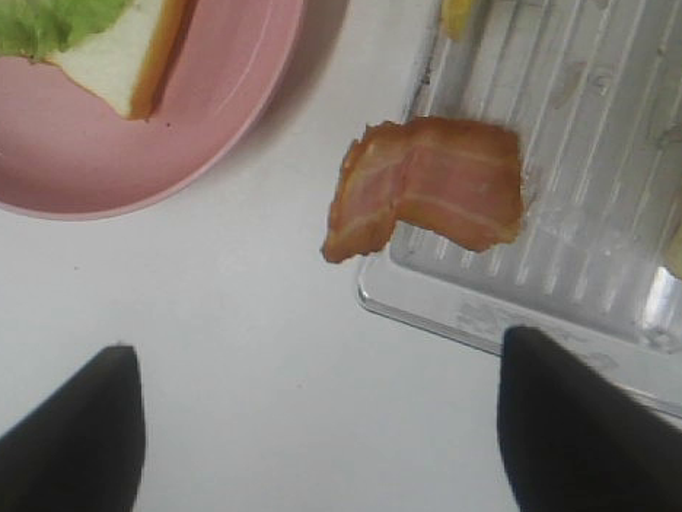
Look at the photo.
(1) Right or left: which way to slide the gripper toward the pink-brown bacon slice at (445, 175)?
Solution: right
(2) To grab the plate at (5, 127), do I steer left or right?
Solution: left
(3) In this picture, how far from the camera is the plate at (5, 127) in inches? No need to be exact.
Solution: roughly 13 inches
(4) How far is the pink-brown bacon slice at (445, 175) from where the picture was taken in inches? No need to be exact.
Solution: roughly 11 inches
